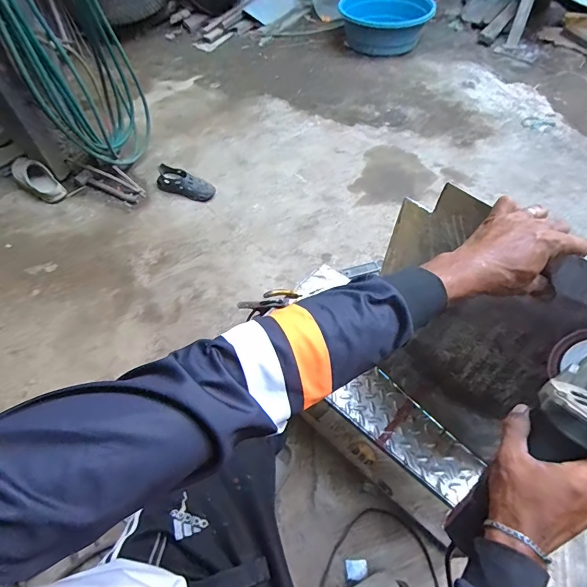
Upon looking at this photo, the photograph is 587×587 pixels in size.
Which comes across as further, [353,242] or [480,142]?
[480,142]

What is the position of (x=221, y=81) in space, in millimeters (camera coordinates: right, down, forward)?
(-449, -1313, 2263)

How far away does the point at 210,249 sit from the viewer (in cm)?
147.1

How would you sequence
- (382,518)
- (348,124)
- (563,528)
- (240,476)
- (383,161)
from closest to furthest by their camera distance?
1. (563,528)
2. (240,476)
3. (382,518)
4. (383,161)
5. (348,124)

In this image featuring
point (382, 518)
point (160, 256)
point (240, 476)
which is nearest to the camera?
point (240, 476)

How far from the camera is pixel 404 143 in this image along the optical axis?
75.21 inches

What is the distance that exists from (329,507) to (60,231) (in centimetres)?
139.7

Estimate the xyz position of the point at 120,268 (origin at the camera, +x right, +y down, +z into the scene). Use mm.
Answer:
(-661, -97, 1392)

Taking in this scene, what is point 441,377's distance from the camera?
693 millimetres

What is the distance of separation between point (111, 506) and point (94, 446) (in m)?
0.037

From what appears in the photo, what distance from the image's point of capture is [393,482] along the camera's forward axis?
3.208 ft

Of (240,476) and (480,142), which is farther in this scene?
(480,142)

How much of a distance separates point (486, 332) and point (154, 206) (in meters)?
1.454

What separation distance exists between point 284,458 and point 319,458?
0.122 m

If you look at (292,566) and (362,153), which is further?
(362,153)

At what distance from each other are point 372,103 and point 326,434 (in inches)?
73.12

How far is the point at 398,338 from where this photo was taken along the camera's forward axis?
33.6 cm

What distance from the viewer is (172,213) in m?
1.577

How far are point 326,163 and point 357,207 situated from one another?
1.096 ft

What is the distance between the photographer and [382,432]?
2.524 feet

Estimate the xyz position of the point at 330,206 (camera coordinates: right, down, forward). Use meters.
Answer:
(0.165, -0.386, 1.624)

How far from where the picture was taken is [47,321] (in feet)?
3.978

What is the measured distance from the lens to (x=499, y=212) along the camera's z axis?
1.363 feet
